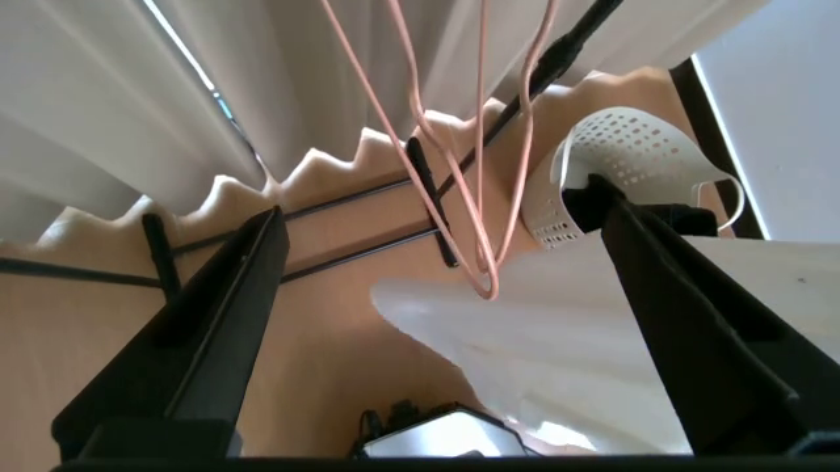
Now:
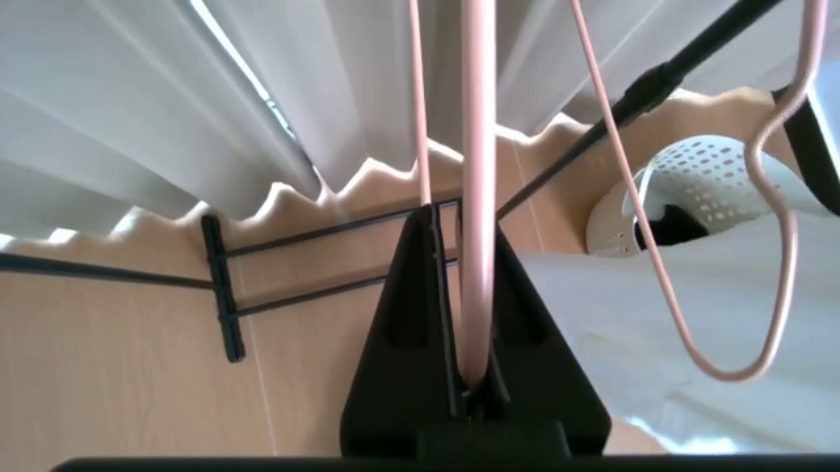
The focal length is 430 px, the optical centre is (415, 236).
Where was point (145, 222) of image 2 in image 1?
[79, 224]
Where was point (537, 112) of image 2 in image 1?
[469, 96]
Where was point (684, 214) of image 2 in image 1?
[605, 181]
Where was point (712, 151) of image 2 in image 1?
[622, 122]
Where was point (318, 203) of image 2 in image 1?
[263, 194]
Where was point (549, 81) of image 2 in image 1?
[476, 65]
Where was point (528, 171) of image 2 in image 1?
[464, 151]
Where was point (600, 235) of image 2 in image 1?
[532, 203]
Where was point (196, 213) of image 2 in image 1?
[136, 211]
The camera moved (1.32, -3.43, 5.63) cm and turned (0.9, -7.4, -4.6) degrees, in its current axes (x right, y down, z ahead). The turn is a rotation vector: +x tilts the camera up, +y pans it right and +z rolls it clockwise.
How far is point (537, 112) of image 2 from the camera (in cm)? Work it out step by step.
Match in image 1: (469, 96)
Lens distortion: small
Corrected for the turn = (469, 96) rotated by (-0.9, 7.4, 4.6) degrees = (537, 107)
Parallax in y = 107 - 112 = -5 px, too small to triangulate
Estimated depth ≈ 109.2 cm
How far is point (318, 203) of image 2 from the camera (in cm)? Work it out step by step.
Match in image 1: (263, 194)
Lens distortion: small
Corrected for the turn = (263, 194) rotated by (-0.9, 7.4, 4.6) degrees = (327, 193)
Parallax in y = 193 - 203 = -10 px
Pixels from centre = 193 - 236 = -43 px
Depth = (focal length * move down - pixels from centre * move ahead) / parallax = (430 * (-3.43) - (-43) * 5.63) / (-10) = (-1474.9 - (-242.09)) / (-10) = -1232.81 / (-10) = 123.3 cm
